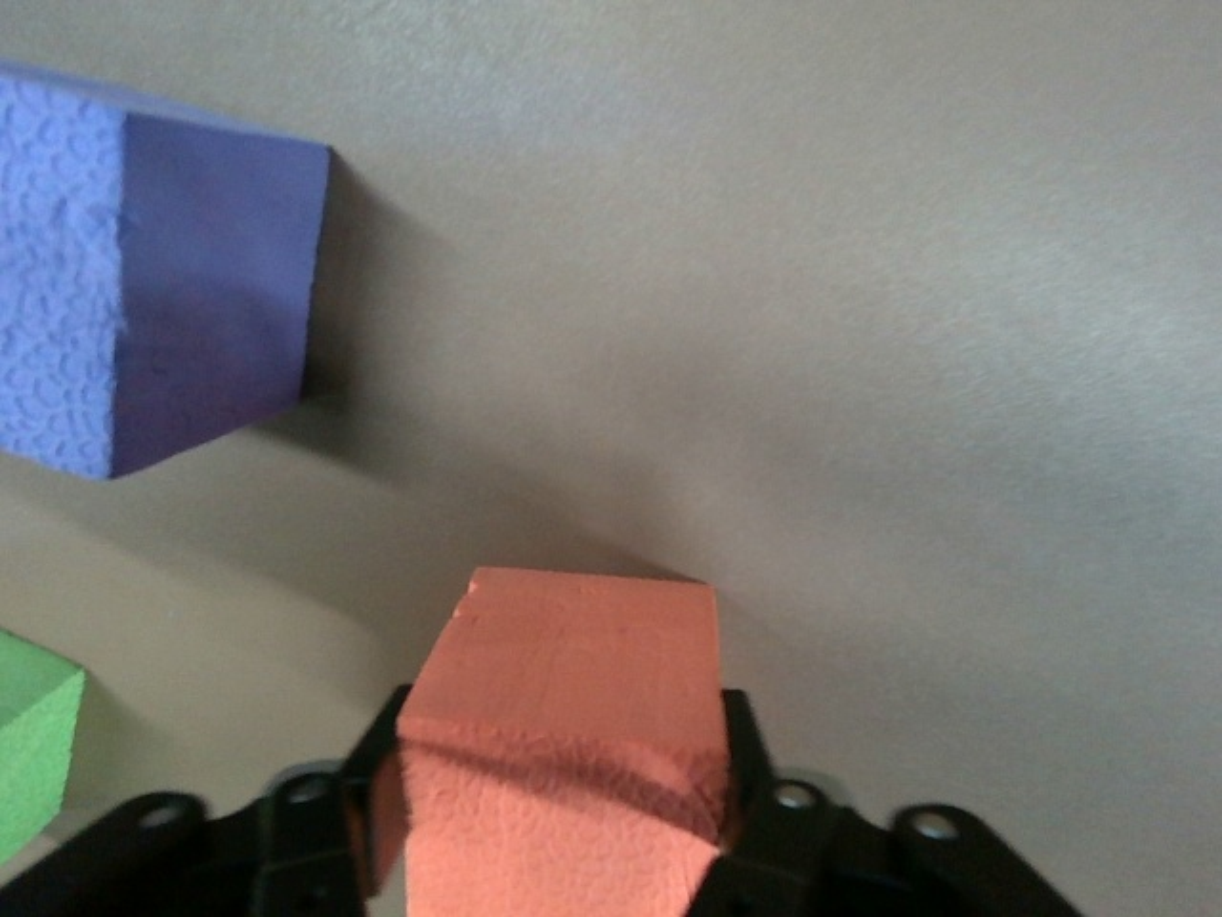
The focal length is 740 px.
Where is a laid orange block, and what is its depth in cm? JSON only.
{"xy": [566, 759], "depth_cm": 12.9}
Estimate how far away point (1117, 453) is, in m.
0.165
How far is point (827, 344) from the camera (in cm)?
16.3
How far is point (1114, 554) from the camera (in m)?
0.173
